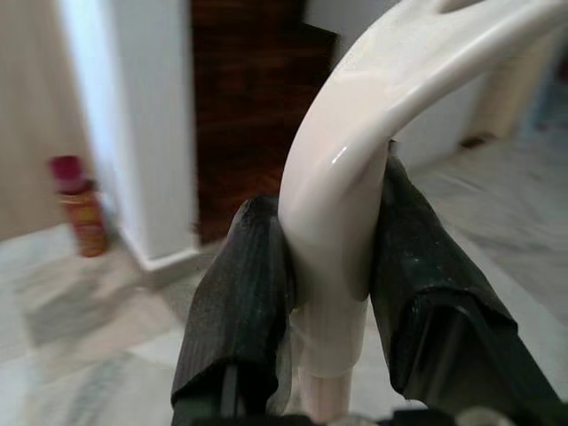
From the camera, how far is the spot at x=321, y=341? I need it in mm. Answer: 92 mm from the camera.
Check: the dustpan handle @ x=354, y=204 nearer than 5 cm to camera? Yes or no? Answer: No
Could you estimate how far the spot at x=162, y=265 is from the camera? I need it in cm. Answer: Its depth is about 97.1 cm.
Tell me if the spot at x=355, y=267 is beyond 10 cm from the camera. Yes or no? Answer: No
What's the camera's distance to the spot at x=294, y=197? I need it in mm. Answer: It's about 68 mm away.
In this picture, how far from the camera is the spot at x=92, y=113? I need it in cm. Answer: That's 99.9 cm.
